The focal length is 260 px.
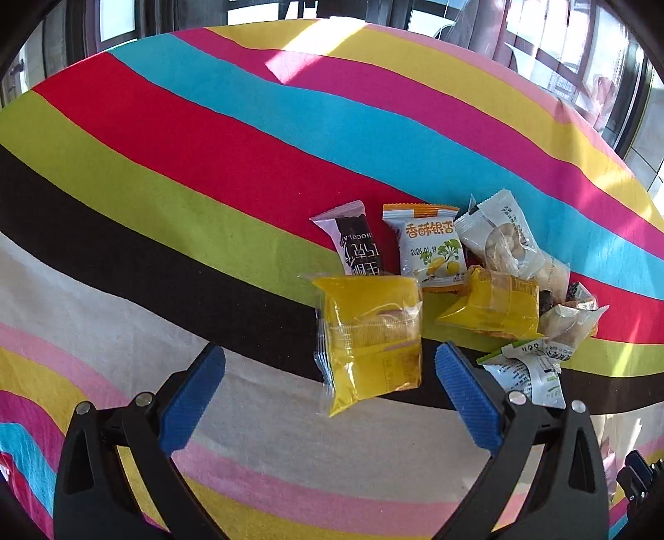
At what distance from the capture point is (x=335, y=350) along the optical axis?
0.119 metres

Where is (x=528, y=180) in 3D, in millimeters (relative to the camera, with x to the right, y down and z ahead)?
(189, -89, 179)

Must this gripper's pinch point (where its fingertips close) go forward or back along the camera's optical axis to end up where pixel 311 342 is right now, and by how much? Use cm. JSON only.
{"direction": "forward", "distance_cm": 2.2}

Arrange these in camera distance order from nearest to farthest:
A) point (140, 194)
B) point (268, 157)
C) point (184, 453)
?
point (184, 453)
point (140, 194)
point (268, 157)

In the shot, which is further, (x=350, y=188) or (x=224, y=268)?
(x=350, y=188)

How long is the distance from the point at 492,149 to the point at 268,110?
199 mm

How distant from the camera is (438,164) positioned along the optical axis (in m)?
0.189

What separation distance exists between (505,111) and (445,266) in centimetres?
16.8

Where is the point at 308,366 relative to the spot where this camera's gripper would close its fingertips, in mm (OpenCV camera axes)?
(-13, 20, 14)

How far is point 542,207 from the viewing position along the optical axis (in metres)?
0.183

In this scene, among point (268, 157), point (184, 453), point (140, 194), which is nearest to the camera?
point (184, 453)

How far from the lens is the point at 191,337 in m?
0.144

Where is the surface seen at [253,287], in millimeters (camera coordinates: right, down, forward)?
(-52, 9, 167)

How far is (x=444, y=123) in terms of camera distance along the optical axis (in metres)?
0.179

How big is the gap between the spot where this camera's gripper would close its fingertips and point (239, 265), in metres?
0.081

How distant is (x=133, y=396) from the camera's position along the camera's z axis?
11.4 centimetres

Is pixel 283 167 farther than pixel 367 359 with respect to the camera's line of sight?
Yes

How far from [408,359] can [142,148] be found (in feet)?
0.683

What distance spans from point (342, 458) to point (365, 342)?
0.070 metres

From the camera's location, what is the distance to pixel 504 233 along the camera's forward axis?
166 millimetres

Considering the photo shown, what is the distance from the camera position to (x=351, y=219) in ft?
0.558

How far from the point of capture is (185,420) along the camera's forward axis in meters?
0.068

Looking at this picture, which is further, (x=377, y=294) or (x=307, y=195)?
(x=307, y=195)

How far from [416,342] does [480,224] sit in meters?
0.117

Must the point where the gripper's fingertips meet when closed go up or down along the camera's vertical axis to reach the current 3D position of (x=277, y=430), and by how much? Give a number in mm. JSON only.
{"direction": "down", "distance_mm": 51}

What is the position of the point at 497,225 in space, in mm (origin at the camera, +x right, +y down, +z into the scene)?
(129, -37, 166)

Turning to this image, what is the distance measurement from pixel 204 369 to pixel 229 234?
0.321 feet
